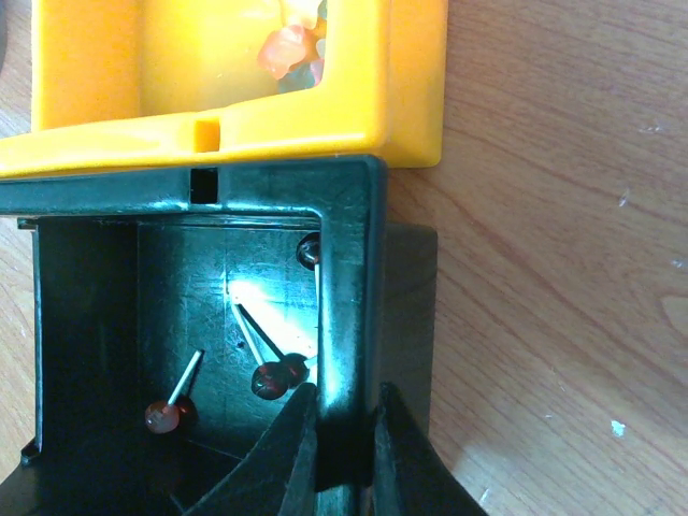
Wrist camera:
Point (357, 55) has a depth from the camera of 7.5 cm.
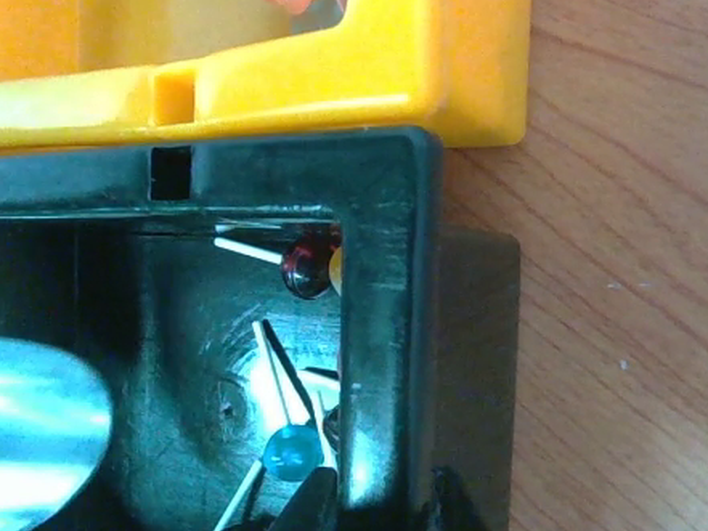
Point (185, 79) has a depth from the camera of 9.2 cm.
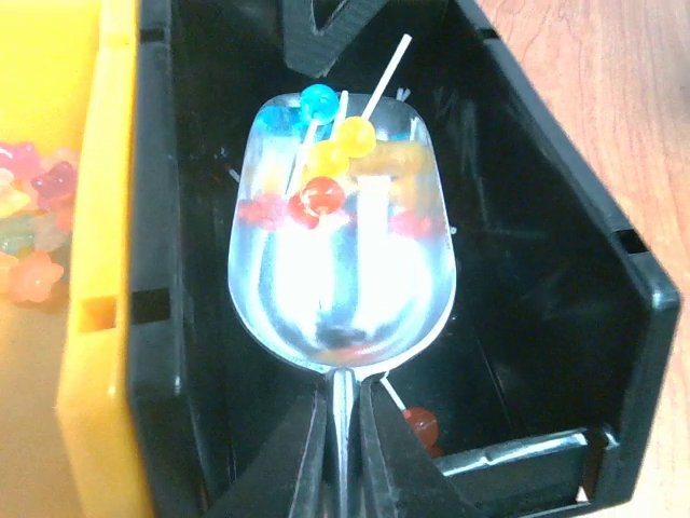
Point (504, 461) has a depth from the camera of 10.5 cm.
